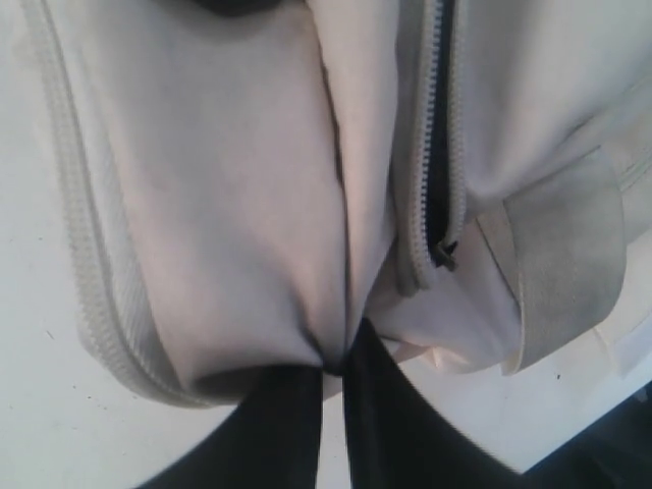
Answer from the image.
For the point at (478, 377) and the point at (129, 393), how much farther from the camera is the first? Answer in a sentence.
The distance from the camera to the point at (478, 377) exceeds that to the point at (129, 393) by 2.4 inches.
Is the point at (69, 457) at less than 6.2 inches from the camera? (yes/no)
no
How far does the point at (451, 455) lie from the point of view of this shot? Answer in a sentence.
The camera sees the point at (451, 455) at a depth of 2.6 inches.
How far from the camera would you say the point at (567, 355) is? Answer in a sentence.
The distance between the lens and the point at (567, 355) is 12.4 inches.
